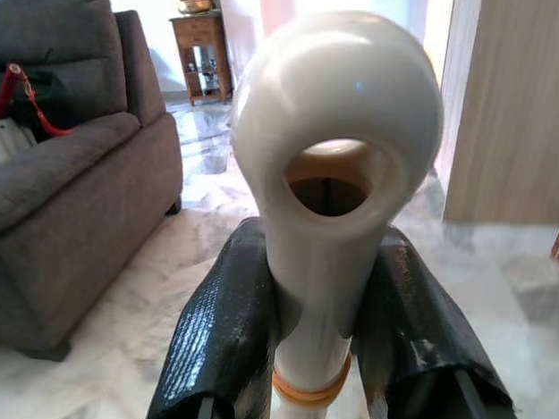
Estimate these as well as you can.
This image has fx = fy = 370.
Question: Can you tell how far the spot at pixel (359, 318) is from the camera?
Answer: 77 millimeters

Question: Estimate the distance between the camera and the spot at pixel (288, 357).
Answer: 92 millimeters

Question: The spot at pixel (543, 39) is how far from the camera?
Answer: 1010 millimeters

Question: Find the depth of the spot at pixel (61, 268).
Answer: 966 millimeters

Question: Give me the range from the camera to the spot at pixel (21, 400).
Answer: 960 millimeters

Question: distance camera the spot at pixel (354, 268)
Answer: 64 millimeters

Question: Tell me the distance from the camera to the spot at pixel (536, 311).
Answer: 1014 millimeters

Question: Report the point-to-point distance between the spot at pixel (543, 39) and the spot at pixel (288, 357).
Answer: 1282 millimeters

